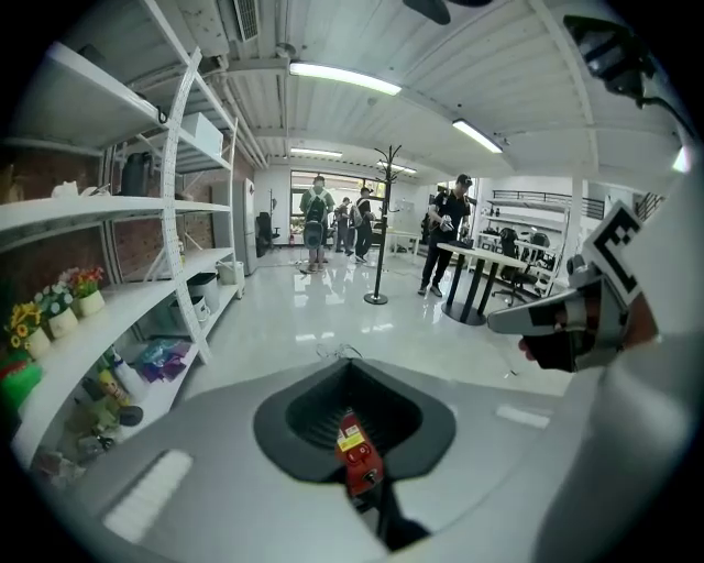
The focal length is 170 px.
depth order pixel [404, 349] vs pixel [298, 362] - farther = pixel [404, 349]
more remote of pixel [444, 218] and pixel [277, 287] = pixel [277, 287]
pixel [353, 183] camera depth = 15.9 feet
